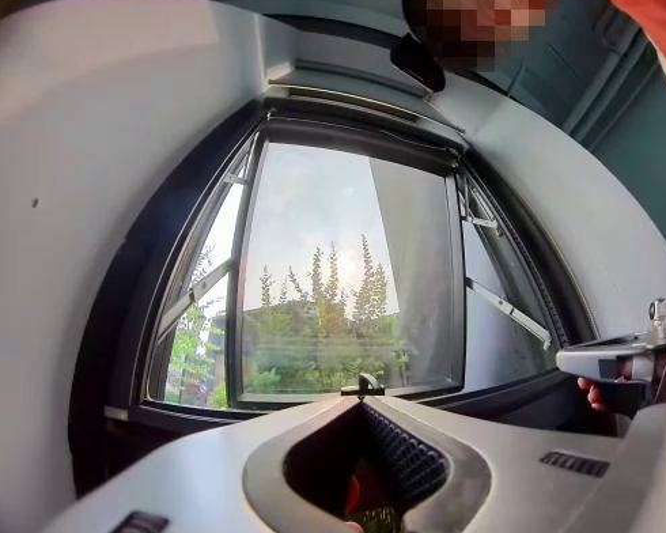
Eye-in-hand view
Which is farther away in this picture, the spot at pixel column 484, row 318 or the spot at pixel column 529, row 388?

I think the spot at pixel column 484, row 318.

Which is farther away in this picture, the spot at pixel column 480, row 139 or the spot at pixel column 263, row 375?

I think the spot at pixel column 480, row 139.

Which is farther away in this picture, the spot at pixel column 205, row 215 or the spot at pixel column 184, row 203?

I think the spot at pixel column 205, row 215.

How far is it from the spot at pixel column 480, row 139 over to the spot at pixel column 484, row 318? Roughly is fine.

661 millimeters

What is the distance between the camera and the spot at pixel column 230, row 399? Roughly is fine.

Roughly 425 millimeters.

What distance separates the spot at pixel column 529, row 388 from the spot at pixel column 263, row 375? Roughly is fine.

It's about 565 millimeters.

